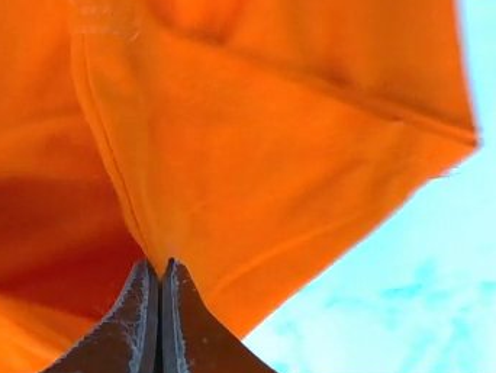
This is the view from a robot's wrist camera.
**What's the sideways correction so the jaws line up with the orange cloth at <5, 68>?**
Left 54 millimeters.

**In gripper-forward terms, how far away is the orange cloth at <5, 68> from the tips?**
81 millimeters.

